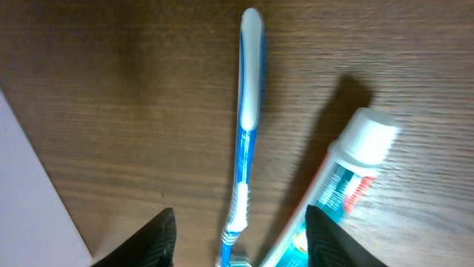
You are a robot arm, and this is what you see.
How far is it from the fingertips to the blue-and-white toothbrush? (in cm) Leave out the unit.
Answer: 7.1
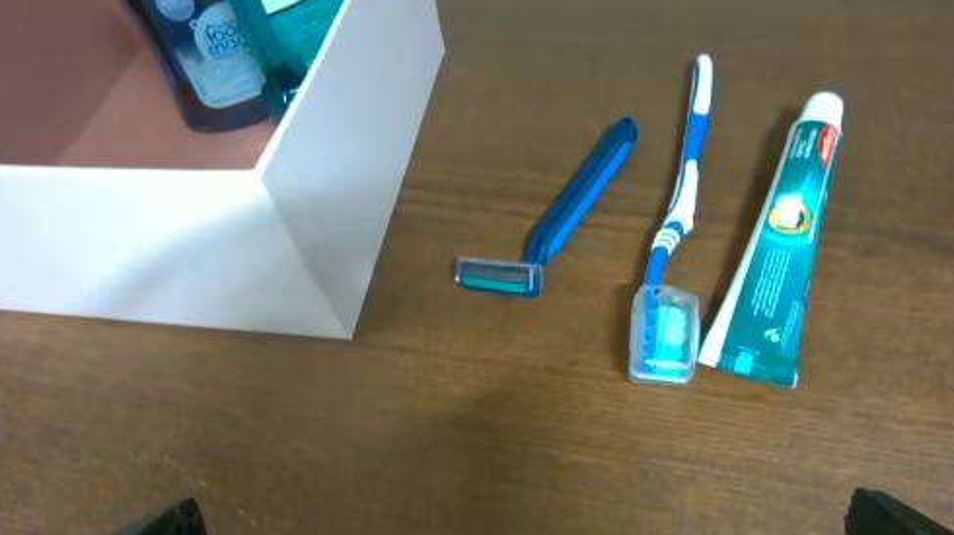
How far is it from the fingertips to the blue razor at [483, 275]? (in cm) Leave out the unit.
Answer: 17.3
